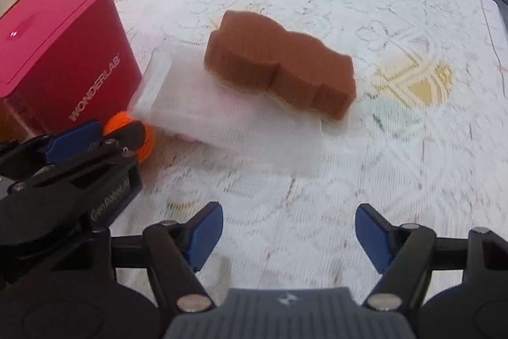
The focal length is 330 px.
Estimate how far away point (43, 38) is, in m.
0.161
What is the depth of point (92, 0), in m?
0.184
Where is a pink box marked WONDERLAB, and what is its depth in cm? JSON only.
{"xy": [44, 57], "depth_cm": 15.6}
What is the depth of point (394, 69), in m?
0.308
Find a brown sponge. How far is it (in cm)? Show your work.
Location: (280, 68)
Endpoints: (209, 36), (356, 89)
Apparent size = √((356 − 209)² + (89 − 36)²) = 156 px
Real size ≈ 11.7 cm
Distance = focal length × real size ÷ apparent size = 330 × 11.7 ÷ 156 = 24.7 cm
